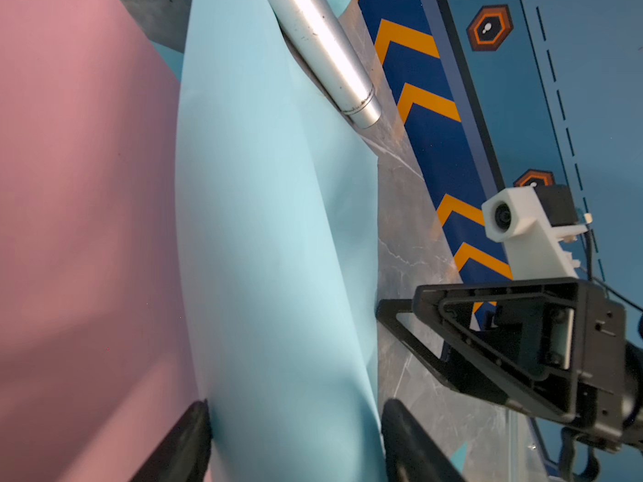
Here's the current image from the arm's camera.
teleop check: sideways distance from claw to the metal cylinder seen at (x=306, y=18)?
right by 5mm

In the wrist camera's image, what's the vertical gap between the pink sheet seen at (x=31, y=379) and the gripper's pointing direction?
up by 15mm

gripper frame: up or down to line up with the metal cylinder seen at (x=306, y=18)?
up

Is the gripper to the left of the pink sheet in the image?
no

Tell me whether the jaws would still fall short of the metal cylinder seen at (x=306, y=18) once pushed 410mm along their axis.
no

